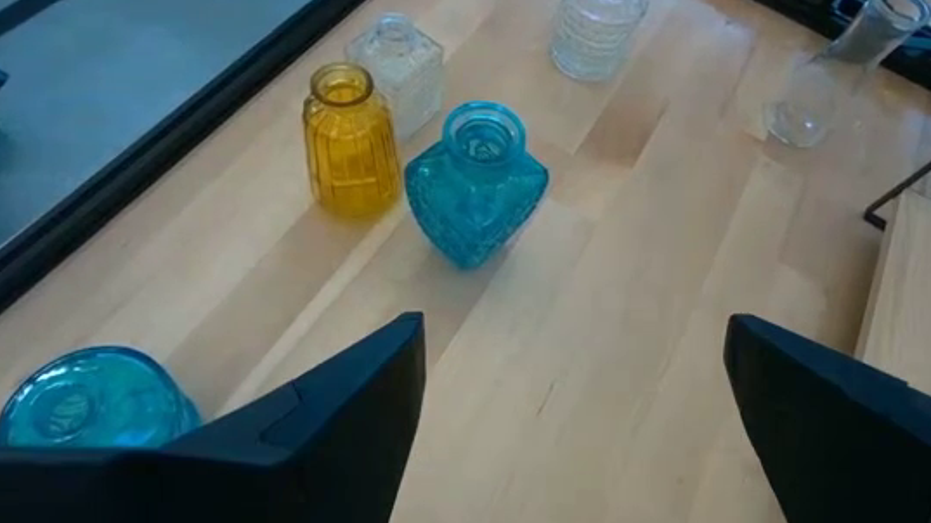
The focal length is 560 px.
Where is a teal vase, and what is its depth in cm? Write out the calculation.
Pixel: (475, 182)
Endpoints: (433, 144), (523, 223)
Apparent size = sqrt((523 - 433)**2 + (223 - 144)**2) = 120 px
Actual size ~ 7.6 cm
Distance from the camera = focal length * actual size / apparent size = 560 * 7.6 / 120 = 35.5 cm
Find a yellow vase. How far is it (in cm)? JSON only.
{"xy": [352, 139], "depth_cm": 35.1}
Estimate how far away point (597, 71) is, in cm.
51.4
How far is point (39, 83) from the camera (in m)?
1.428
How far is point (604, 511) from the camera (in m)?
0.351
